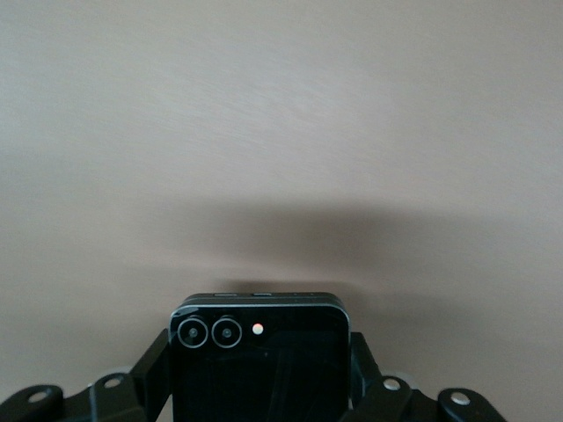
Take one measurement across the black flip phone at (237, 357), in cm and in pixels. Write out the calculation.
Actual span ≈ 7.0 cm
Edges: (171, 357), (349, 357)
Apparent span = 349 − 171 = 178 px
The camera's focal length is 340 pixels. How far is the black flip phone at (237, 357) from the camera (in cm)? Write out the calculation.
Depth = focal length × actual span ÷ apparent span = 340 × 7.0 ÷ 178 = 13.4 cm
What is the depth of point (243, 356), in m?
0.13
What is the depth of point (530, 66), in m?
0.17
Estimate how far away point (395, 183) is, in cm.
18.3
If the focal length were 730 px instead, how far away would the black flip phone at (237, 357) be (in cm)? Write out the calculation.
Depth = focal length × actual span ÷ apparent span = 730 × 7.0 ÷ 178 = 28.7 cm
